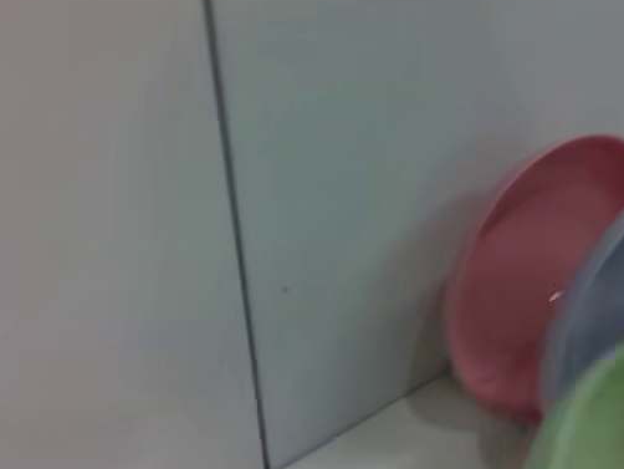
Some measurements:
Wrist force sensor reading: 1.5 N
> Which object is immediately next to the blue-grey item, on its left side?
The pink dish is immediately to the left of the blue-grey item.
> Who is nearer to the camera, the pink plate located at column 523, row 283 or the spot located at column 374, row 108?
The spot located at column 374, row 108.
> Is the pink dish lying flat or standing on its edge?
Standing on its edge.
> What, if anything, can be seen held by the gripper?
Nothing visible.
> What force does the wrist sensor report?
The wrist sensor reports a force of 1.5 N.
